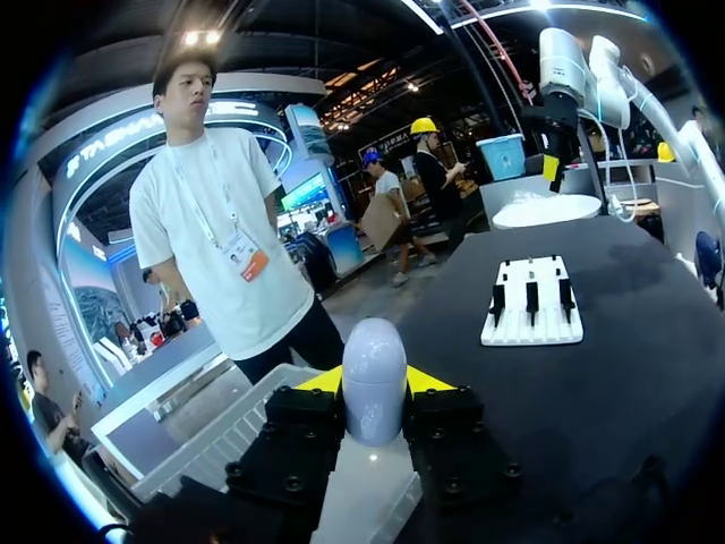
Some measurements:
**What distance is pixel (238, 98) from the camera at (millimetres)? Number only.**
2353

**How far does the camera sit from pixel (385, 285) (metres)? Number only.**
2.790

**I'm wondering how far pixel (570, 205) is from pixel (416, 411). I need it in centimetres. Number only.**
130.9

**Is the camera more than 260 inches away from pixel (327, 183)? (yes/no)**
No

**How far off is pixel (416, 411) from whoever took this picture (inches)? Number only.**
2.8

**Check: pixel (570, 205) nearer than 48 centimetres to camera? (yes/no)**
No

